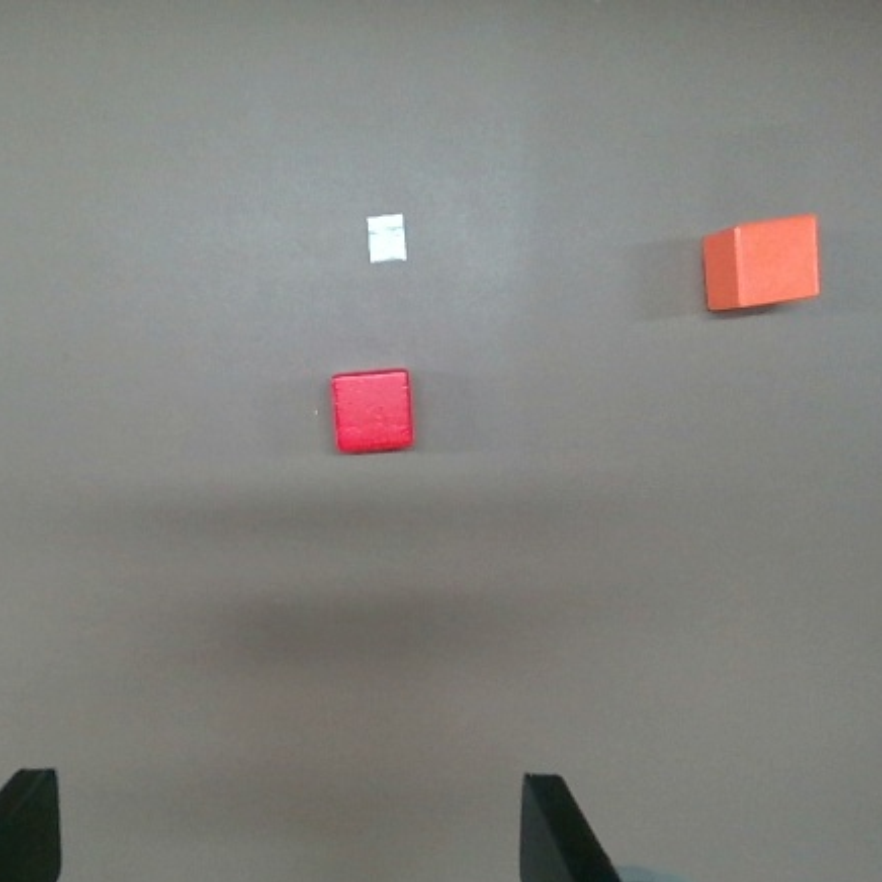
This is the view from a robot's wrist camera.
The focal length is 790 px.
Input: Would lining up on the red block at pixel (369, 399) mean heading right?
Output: Yes.
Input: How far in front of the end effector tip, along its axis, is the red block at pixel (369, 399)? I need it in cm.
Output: 34.9cm.
